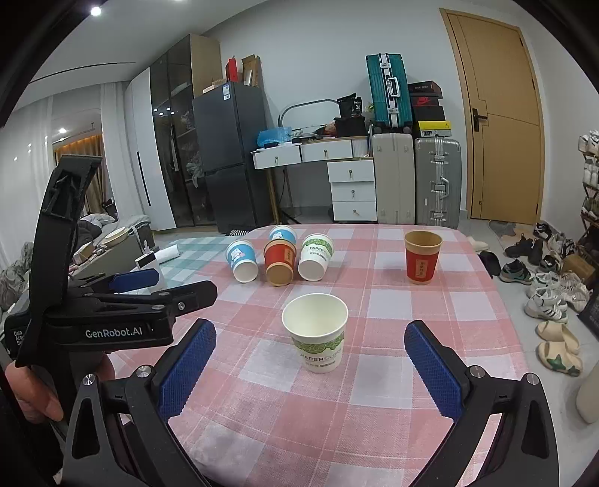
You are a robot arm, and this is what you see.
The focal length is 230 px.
Prompt: Taking the point at (344, 423) as the closer one, how much farther is the point at (418, 150)? Round it. Answer in a sentence.
Response: I'd say 1.2 m.

Prompt: Taking the point at (374, 350) as the closer one, how much farther is the point at (294, 197)? Round it. Answer in a sentence.
Response: I'd say 2.1 m.

Prompt: Taking the point at (424, 124) as the closer one, how much farther is the point at (173, 201)? Round it. Answer in a sentence.
Response: I'd say 1.1 m.

Prompt: Based on this photo, what's the distance between the point at (173, 201) and the point at (418, 150)? Round it. Tell me briefly.
Response: About 2.7 m.

Prompt: Quick one: depth of the point at (435, 184)? Round it. Tell me briefly.
Response: Roughly 1.4 m.

Prompt: Can you measure the point at (294, 197) to the point at (424, 124)? Round it. Answer in a sentence.
Response: That's roughly 1.5 m.

